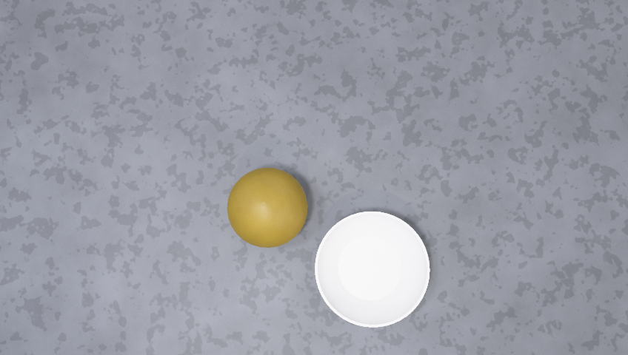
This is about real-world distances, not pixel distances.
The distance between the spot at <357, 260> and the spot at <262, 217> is 10.2 centimeters.
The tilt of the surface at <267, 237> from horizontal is 50°.
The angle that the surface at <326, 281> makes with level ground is 52°.
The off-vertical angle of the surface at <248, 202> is 67°.
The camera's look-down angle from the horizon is 82°.
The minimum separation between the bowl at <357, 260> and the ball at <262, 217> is 2.0 centimeters.
